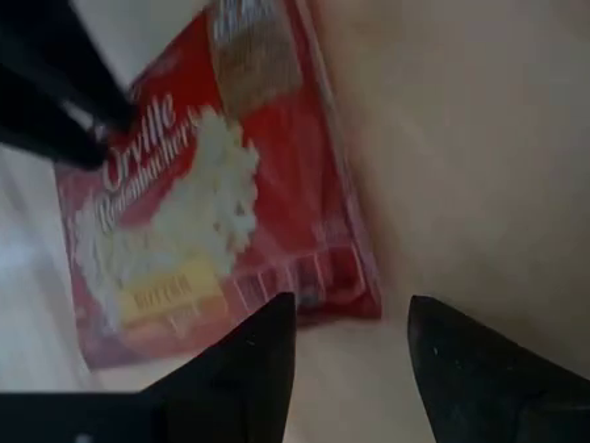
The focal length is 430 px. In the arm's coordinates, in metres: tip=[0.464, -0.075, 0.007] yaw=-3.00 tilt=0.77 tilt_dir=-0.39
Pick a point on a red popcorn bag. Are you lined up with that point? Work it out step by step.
Red popcorn bag: at (214, 218)
Where the gripper would land if lowered vertically: (360, 314)
Error right in the image ≈ -0.047 m
Error up in the image ≈ 0.026 m
Image right, in the arm's axes = (cos(yaw), sin(yaw)) = (cos(-3.00), sin(-3.00)) = (-0.990, -0.141)
Image up, in the arm's axes = (-sin(yaw), cos(yaw)) = (0.141, -0.990)
Move = error right * image right + error up * image up = -0.047 * (-0.990, -0.141) + 0.026 * (0.141, -0.990) = (0.050, -0.019) m
New position = tip + move = (0.464, -0.075) + (0.050, -0.019) = (0.514, -0.094) m
Distance to move = sqrt(0.050^2 + (-0.019)^2) = 0.053 m
Lined up (within 0.02 m)? 0.053 >= 0.02, so no
